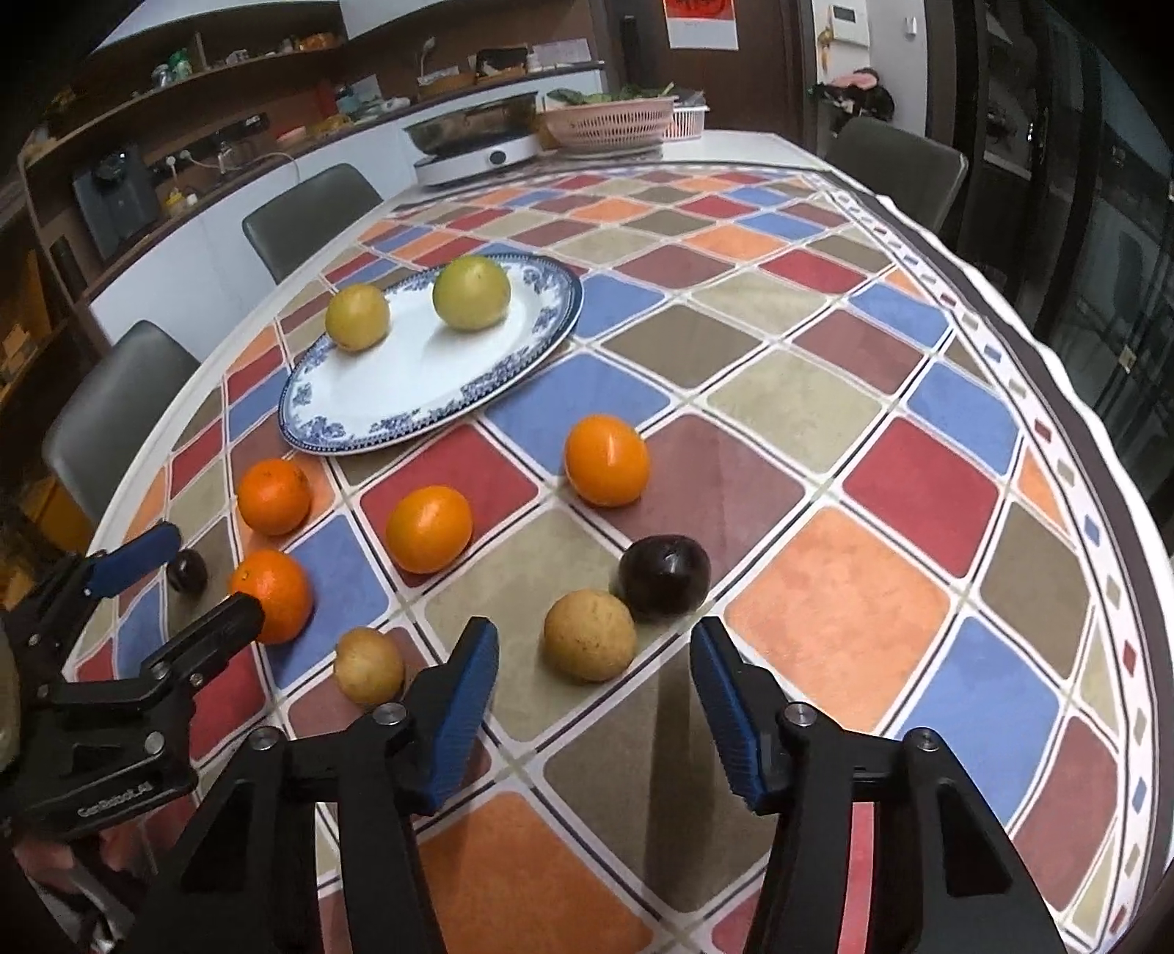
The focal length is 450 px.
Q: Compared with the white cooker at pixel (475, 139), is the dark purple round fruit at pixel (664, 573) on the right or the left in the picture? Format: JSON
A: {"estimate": "right"}
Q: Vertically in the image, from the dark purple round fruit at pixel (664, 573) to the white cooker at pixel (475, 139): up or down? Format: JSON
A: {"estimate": "up"}
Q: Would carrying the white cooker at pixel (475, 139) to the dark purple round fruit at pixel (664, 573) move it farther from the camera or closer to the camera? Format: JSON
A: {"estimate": "closer"}
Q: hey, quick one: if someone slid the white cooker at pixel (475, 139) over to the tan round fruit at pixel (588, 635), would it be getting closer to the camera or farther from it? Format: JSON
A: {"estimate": "closer"}
